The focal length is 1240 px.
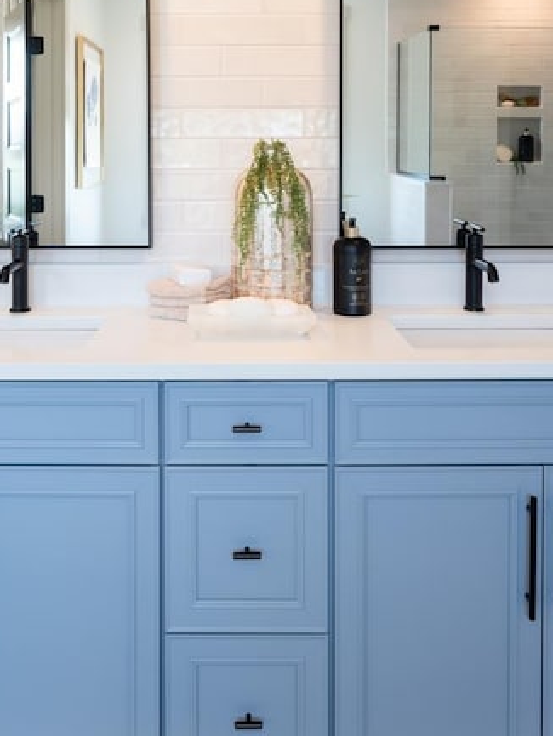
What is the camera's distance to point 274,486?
2340 millimetres

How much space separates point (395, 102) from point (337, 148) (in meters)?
0.18

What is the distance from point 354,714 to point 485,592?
343 millimetres

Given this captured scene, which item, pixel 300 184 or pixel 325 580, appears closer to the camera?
pixel 325 580

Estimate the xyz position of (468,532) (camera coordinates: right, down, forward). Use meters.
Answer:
(0.37, 0.31, 2.36)

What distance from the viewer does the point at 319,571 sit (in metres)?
2.36

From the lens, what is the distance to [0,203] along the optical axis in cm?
303

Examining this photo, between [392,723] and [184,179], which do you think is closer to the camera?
[392,723]

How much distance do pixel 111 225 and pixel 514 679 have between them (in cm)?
145

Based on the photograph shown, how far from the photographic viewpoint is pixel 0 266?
122 inches

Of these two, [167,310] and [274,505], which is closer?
[274,505]

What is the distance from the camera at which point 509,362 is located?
7.58 feet

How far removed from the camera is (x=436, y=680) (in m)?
2.38

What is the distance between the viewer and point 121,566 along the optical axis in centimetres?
235

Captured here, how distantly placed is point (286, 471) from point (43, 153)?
3.75ft

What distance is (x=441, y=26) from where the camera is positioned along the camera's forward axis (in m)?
2.97

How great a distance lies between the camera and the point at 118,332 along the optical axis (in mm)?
2672

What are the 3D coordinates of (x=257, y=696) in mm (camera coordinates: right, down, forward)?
(-36, 628, 2374)

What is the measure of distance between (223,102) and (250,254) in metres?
0.42

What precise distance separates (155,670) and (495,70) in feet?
5.36

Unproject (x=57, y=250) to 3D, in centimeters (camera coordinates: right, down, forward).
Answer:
(-55, -29, 307)
